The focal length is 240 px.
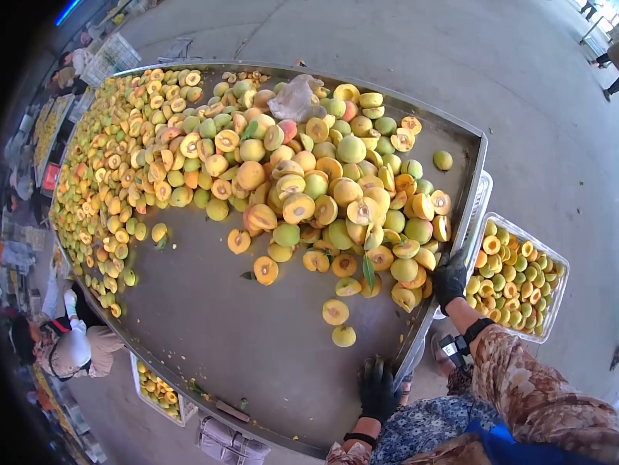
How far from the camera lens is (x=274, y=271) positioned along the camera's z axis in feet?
1.842

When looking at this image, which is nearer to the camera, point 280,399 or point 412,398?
point 280,399

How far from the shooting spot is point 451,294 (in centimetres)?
43.0

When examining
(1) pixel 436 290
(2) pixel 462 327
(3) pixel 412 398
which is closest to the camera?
(2) pixel 462 327

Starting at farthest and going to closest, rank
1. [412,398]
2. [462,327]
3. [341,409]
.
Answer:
[412,398], [341,409], [462,327]

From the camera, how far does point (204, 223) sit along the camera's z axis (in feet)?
2.095

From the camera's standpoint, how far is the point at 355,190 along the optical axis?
0.453m

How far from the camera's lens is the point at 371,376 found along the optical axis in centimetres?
48.6

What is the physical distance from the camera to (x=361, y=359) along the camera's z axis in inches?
21.17

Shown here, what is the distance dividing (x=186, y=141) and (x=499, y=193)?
128.0cm

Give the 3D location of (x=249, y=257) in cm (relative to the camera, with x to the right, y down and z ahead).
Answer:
(-15.7, 6.4, 60.1)

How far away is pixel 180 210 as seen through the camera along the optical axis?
2.195 feet

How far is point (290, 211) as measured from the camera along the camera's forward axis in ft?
1.524

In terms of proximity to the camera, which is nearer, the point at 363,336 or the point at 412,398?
the point at 363,336

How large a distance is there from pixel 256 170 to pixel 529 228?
129.9cm

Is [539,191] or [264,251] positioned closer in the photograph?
[264,251]

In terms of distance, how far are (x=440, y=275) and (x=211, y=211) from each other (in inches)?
23.12

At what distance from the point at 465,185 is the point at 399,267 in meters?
0.310

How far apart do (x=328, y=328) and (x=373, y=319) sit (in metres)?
0.116

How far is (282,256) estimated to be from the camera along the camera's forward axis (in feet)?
1.842

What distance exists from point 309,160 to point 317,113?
125 mm

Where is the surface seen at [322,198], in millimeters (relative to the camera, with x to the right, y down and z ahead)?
(25, -68, 478)

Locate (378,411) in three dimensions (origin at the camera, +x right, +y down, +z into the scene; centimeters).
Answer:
(14.7, 42.9, 43.2)
